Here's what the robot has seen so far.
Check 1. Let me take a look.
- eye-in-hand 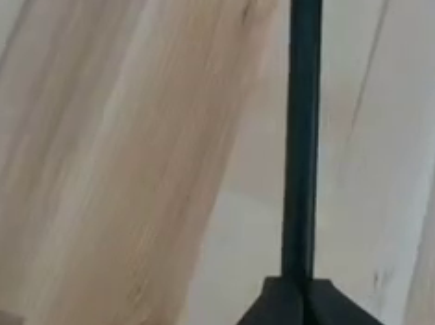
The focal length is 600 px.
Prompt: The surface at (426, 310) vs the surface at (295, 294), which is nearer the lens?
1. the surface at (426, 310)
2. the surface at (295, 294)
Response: 2. the surface at (295, 294)

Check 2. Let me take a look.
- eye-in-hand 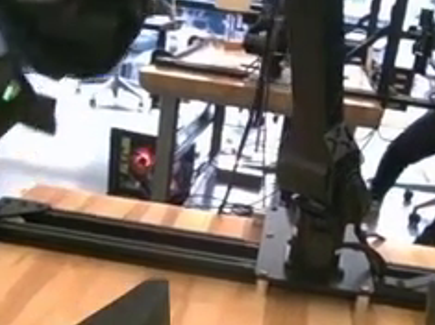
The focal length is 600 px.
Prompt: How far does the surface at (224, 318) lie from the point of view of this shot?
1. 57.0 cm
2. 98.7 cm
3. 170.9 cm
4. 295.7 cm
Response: 1. 57.0 cm

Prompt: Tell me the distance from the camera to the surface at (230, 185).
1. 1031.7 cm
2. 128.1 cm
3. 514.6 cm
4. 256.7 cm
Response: 4. 256.7 cm

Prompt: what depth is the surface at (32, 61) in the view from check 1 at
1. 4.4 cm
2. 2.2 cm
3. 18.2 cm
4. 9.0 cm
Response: 3. 18.2 cm

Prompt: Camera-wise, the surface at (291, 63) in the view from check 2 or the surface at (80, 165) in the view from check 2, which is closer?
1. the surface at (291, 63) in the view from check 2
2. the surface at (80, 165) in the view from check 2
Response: 1. the surface at (291, 63) in the view from check 2

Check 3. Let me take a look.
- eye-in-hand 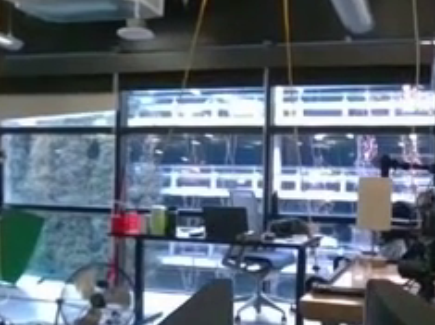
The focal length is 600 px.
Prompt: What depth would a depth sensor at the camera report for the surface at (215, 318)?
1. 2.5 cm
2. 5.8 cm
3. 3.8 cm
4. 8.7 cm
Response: 4. 8.7 cm

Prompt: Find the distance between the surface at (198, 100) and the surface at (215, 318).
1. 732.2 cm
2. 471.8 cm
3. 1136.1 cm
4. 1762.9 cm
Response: 2. 471.8 cm

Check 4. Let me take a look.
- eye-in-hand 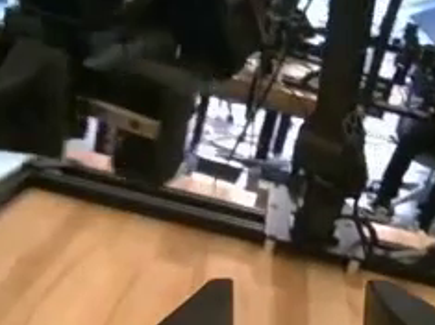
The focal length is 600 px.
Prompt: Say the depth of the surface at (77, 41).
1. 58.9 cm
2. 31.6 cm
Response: 2. 31.6 cm

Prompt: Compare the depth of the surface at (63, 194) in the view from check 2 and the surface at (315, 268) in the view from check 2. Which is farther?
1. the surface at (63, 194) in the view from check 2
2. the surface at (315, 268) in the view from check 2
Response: 1. the surface at (63, 194) in the view from check 2

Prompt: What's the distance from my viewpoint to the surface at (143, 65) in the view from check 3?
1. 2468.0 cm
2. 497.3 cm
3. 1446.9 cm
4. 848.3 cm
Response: 2. 497.3 cm

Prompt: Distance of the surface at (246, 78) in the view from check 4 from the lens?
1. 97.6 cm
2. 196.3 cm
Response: 2. 196.3 cm

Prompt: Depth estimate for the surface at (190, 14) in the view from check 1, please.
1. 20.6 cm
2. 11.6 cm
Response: 1. 20.6 cm

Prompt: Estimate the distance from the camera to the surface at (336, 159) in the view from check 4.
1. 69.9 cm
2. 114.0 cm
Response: 1. 69.9 cm

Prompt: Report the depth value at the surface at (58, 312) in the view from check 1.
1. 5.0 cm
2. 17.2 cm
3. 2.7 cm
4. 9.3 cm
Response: 2. 17.2 cm

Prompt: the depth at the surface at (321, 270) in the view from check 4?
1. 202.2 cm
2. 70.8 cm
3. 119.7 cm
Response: 2. 70.8 cm

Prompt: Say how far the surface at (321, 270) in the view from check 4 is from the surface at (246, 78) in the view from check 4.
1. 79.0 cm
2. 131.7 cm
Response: 2. 131.7 cm

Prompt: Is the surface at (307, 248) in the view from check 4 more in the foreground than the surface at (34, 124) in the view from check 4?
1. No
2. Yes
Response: 1. No

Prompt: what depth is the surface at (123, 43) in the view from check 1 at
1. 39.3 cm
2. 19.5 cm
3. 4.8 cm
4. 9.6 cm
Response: 2. 19.5 cm

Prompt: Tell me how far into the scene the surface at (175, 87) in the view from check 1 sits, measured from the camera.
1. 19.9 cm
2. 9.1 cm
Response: 1. 19.9 cm

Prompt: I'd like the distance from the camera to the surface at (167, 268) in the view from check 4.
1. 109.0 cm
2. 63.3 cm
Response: 2. 63.3 cm

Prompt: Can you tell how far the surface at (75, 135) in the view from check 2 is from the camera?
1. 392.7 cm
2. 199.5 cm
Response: 1. 392.7 cm

